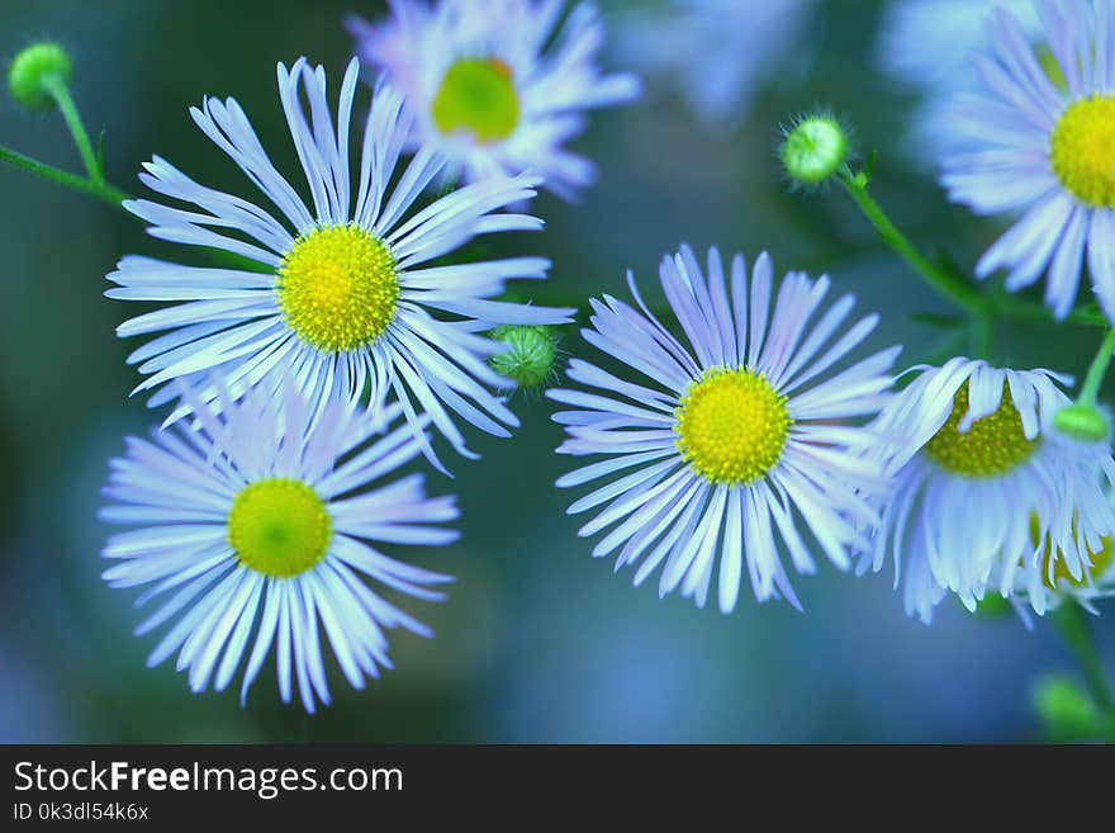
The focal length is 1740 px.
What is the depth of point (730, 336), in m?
0.081
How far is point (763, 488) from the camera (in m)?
0.082
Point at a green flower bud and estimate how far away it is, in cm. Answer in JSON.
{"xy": [814, 148], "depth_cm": 7.6}
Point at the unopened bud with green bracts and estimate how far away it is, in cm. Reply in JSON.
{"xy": [526, 354], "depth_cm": 7.9}
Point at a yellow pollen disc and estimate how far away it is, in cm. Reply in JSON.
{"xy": [338, 288], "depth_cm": 8.3}
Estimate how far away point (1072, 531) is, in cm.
8.2
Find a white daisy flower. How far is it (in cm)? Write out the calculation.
Pixel: (331, 271)
Edge pixels: (129, 207), (567, 317)
Span in the image = sqrt((567 - 129)^2 + (317 - 207)^2) = 452 px
Actual span: about 2.1 cm
Depth = focal length * actual span / span in the image = 1740 * 2.1 / 452 = 8.1 cm
